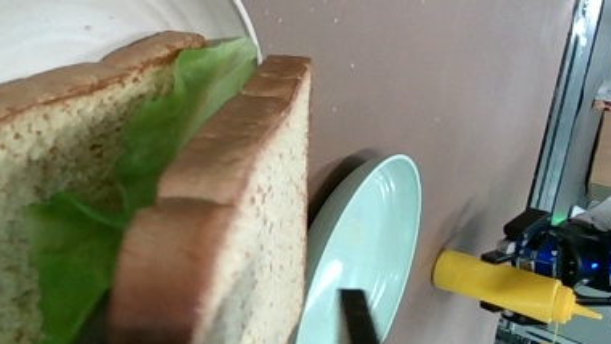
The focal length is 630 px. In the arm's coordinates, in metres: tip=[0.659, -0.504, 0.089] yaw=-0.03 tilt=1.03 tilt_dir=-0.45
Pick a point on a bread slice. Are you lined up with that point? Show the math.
Bread slice: at (211, 262)
Where the gripper would land if it went straight down: (88, 243)
Gap right in the image ≈ -0.021 m (measured parallel to the ground, though from here the point appears right of the landing spot)
Gap up in the image ≈ 0.041 m (measured parallel to the ground, though from here the point appears below the landing spot)
Image right, in the arm's axes = (cos(yaw), sin(yaw)) = (cos(-0.03), sin(-0.03)) = (1.000, -0.030)
Image up, in the arm's axes = (-sin(yaw), cos(yaw)) = (0.030, 1.000)
Move = gap right × image right + gap up × image up = -0.021 × (1.000, -0.030) + 0.041 × (0.030, 1.000) = (-0.020, 0.042) m
Goal = tip + move = (0.659, -0.504) + (-0.020, 0.042) = (0.639, -0.462) m
Distance to move = √((-0.020)² + 0.042²) = 0.047 m
Lined up (within 0.02 m)? 0.047 ≥ 0.02, so no
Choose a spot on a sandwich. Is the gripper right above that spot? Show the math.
Sandwich: at (135, 177)
Where the gripper would land if it went straight down: (88, 243)
Gap right in the image ≈ 0.027 m
Gap up in the image ≈ 0.008 m
Image right, in the arm's axes = (cos(yaw), sin(yaw)) = (cos(-0.03), sin(-0.03)) = (1.000, -0.030)
Image up, in the arm's axes = (-sin(yaw), cos(yaw)) = (0.030, 1.000)
Move = gap right × image right + gap up × image up = 0.027 × (1.000, -0.030) + 0.008 × (0.030, 1.000) = (0.027, 0.007) m
Goal = tip + move = (0.659, -0.504) + (0.027, 0.007) = (0.686, -0.497) m
Distance to move = √(0.027² + 0.007²) = 0.028 m
Lined up (within 0.02 m)? 0.028 ≥ 0.02, so no
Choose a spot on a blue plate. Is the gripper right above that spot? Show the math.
Blue plate: at (364, 230)
Where the gripper would land if it went straight down: (88, 243)
Gap right in the image ≈ 0.269 m
Gap up in the image ≈ -0.189 m (measured parallel to the ground, though from here the point appears above the landing spot)
Image right, in the arm's axes = (cos(yaw), sin(yaw)) = (cos(-0.03), sin(-0.03)) = (1.000, -0.030)
Image up, in the arm's axes = (-sin(yaw), cos(yaw)) = (0.030, 1.000)
Move = gap right × image right + gap up × image up = 0.269 × (1.000, -0.030) + (-0.189) × (0.030, 1.000) = (0.263, -0.197) m
Goal = tip + move = (0.659, -0.504) + (0.263, -0.197) = (0.922, -0.701) m
Distance to move = √(0.263² + (-0.197)²) = 0.329 m
Lined up (within 0.02 m)? 0.329 ≥ 0.02, so no
